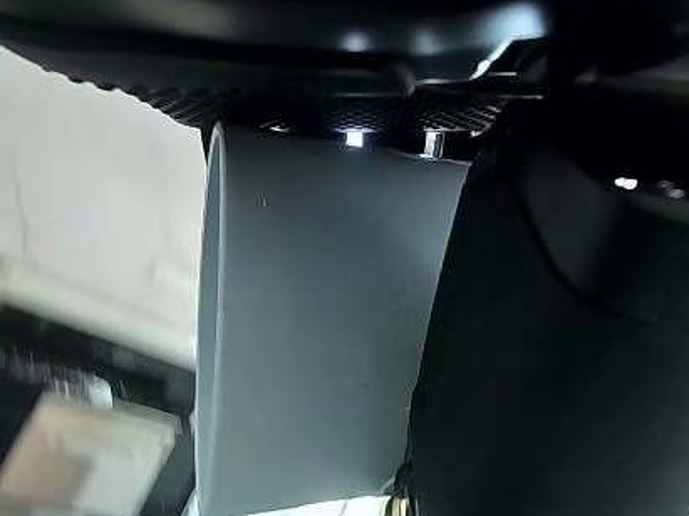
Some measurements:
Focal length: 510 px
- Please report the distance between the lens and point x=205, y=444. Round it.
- ~4 in.
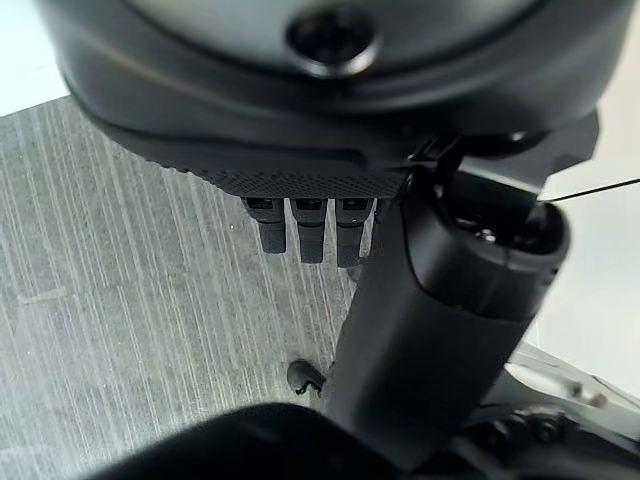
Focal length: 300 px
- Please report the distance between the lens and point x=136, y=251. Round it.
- ~24 in.
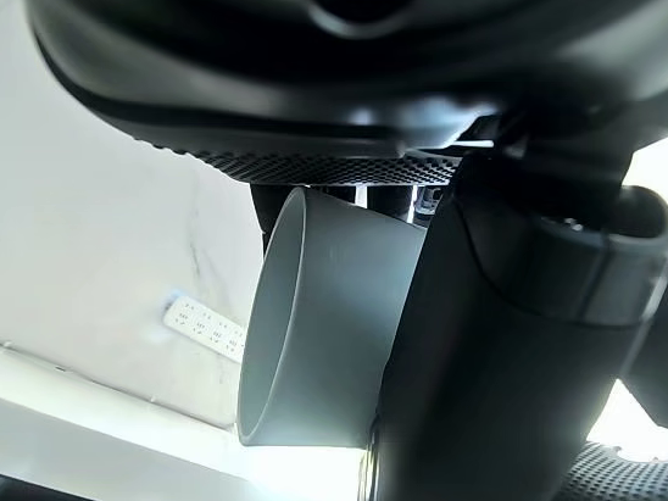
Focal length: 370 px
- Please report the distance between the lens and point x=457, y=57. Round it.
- ~2 in.
